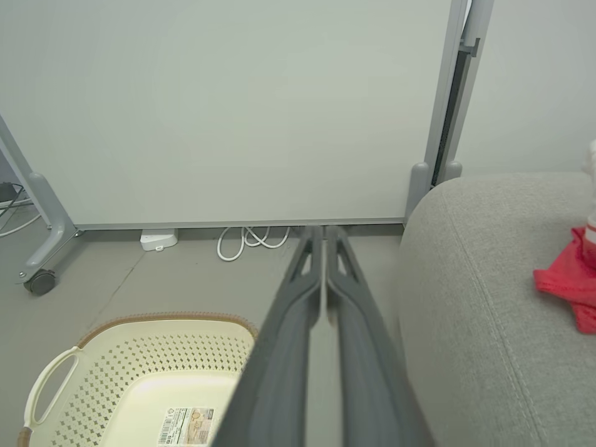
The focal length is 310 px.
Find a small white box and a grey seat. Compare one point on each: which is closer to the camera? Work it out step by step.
Small white box: pixel (156, 239), depth ≈ 84.7 cm
Grey seat: pixel (524, 383), depth ≈ 21.9 cm
Depths: 21.9 < 84.7
Answer: grey seat
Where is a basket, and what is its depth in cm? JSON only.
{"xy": [143, 395], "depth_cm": 52.7}
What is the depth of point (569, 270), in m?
0.250
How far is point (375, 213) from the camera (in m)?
0.805
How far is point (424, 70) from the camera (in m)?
0.594
